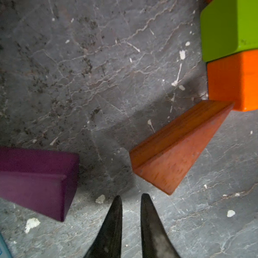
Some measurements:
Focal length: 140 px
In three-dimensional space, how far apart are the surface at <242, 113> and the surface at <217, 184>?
5.6 cm

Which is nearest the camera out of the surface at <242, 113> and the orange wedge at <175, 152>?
The orange wedge at <175, 152>

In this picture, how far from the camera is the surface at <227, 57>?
7.9 cm

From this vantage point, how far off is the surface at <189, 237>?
12.5 cm

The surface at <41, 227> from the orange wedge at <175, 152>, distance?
11.0 cm

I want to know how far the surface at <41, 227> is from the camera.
10.9 cm

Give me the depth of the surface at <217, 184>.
11.8 cm

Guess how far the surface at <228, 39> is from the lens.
7.4 cm

